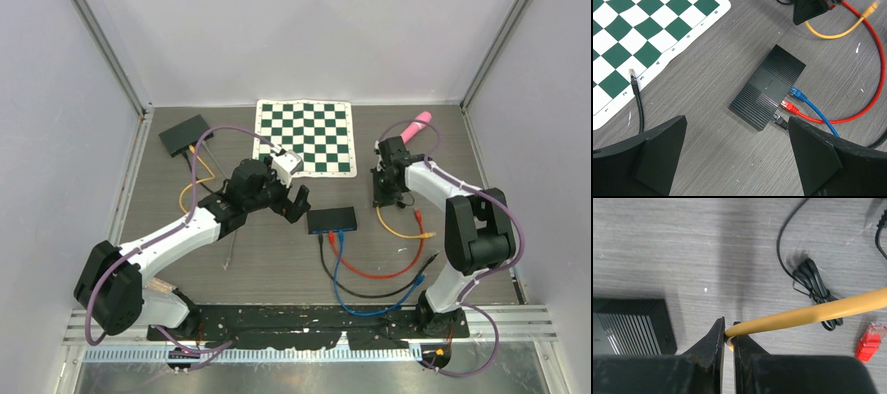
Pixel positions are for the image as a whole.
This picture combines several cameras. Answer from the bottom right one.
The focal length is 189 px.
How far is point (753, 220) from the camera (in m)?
0.134
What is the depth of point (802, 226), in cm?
13.2
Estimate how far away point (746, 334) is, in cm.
10.9
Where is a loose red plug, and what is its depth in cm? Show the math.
Position in the image: (870, 337)
Edge pixels: (862, 336), (878, 348)
Size in pixels = sqrt((878 - 862)^2 + (348 - 336)^2) = 20 px
Real size: about 1.7 cm
Depth = focal length * real size / size in pixels = 189 * 1.7 / 20 = 16.1 cm
